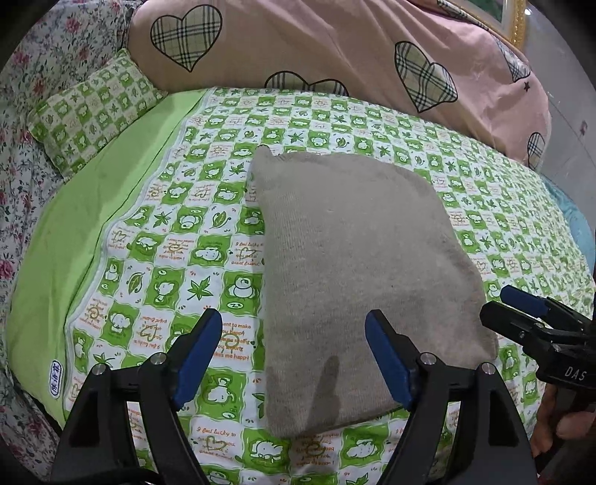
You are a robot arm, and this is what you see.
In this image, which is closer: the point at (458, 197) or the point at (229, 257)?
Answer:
the point at (229, 257)
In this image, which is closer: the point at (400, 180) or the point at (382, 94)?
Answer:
the point at (400, 180)
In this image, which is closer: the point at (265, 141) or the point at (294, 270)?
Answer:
the point at (294, 270)
